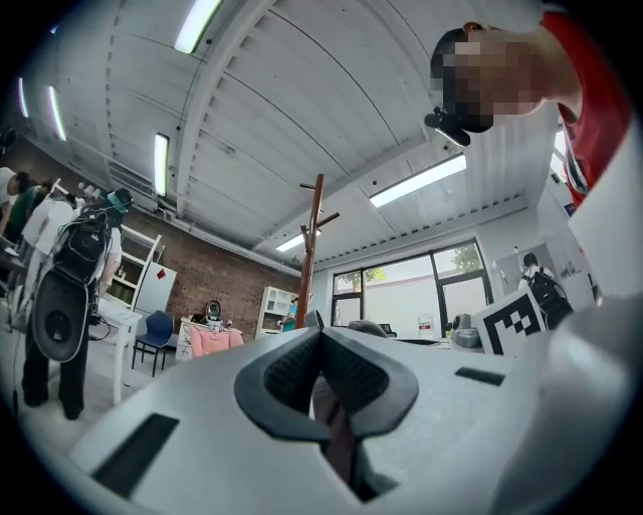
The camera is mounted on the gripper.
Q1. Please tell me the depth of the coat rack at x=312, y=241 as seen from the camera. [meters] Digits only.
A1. 0.51

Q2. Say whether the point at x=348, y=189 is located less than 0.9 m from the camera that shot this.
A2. no

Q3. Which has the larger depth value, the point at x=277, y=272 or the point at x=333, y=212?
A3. point at x=277, y=272

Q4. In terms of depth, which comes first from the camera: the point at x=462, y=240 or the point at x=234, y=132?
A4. point at x=234, y=132

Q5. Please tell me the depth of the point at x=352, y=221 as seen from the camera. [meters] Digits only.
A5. 2.80

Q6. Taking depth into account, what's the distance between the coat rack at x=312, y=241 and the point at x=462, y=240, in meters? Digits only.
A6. 3.48

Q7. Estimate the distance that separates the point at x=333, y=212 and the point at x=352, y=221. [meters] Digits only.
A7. 0.43

